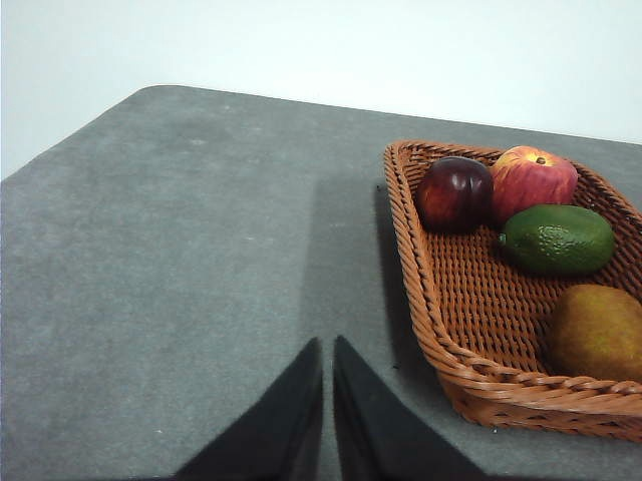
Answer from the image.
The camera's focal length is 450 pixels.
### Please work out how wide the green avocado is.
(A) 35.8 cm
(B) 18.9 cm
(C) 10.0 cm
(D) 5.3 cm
(D)

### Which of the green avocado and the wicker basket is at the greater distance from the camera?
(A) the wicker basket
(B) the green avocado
(B)

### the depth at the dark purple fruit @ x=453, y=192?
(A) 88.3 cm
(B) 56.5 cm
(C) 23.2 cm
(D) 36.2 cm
(D)

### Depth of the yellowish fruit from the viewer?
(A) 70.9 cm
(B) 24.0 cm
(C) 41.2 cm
(B)

